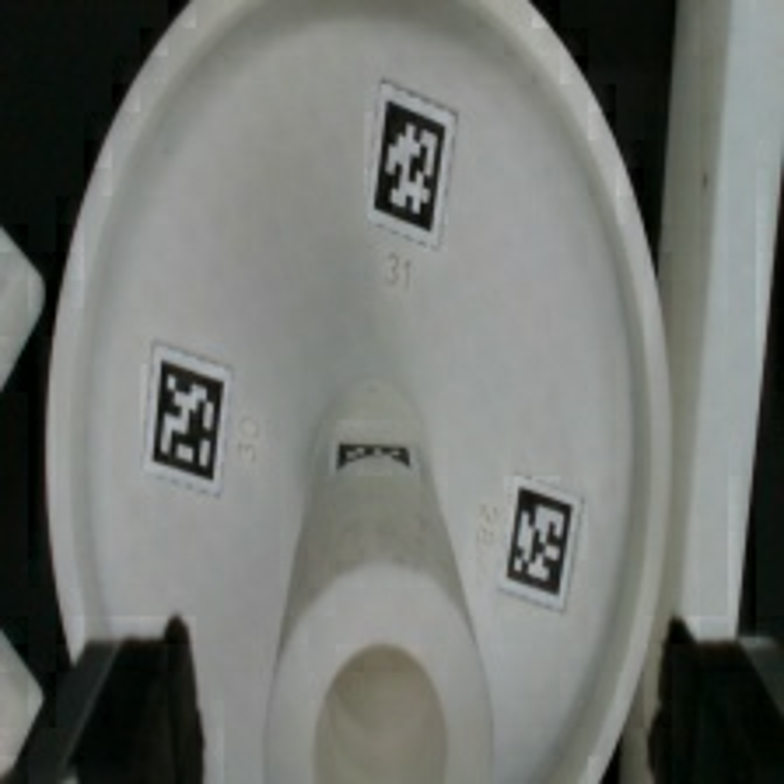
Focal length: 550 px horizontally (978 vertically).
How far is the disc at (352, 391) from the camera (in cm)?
17.4
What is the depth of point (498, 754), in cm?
21.0
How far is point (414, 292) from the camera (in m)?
0.186
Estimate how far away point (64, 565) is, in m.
0.174
